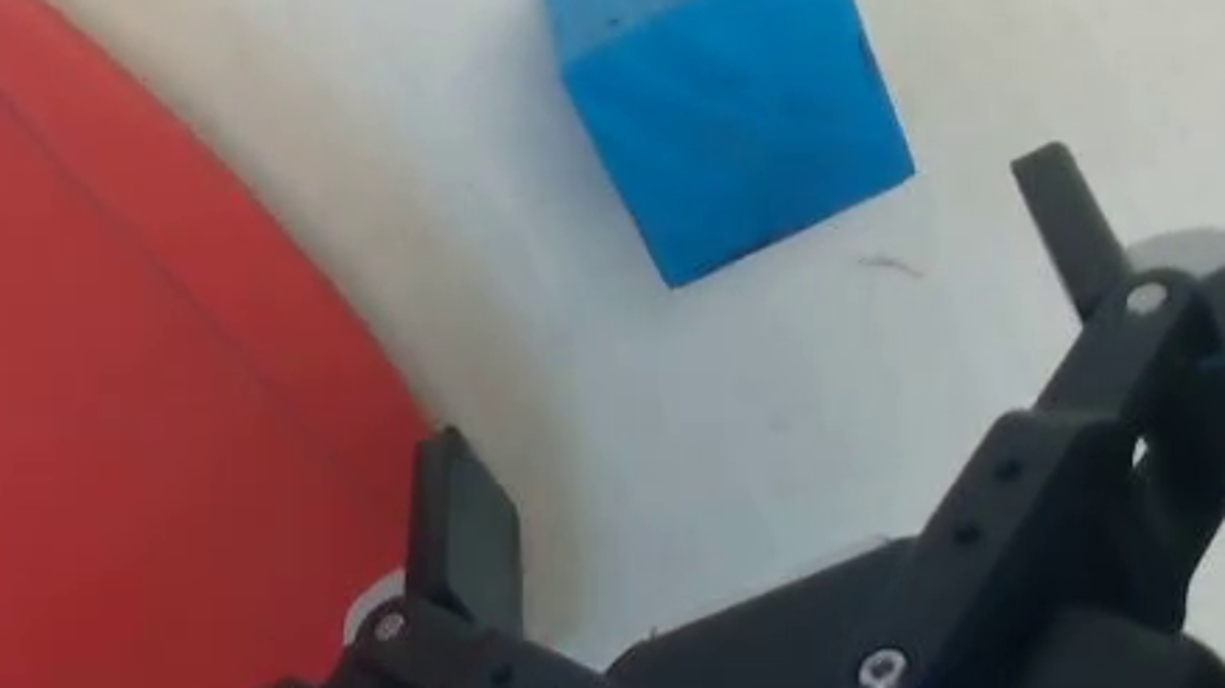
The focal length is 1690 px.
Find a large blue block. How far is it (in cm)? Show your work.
Pixel: (720, 74)
Edges: (589, 129), (853, 6)
Span in the image = √((853 - 589)² + (129 - 6)²) = 291 px
Real span ≈ 4.8 cm
Depth = focal length × real span / span in the image = 1690 × 4.8 / 291 = 27.9 cm
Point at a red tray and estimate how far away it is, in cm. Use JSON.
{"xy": [6, 451], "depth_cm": 38.5}
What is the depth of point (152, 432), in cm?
38.4
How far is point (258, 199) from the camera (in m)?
0.326
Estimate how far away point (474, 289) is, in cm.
36.9
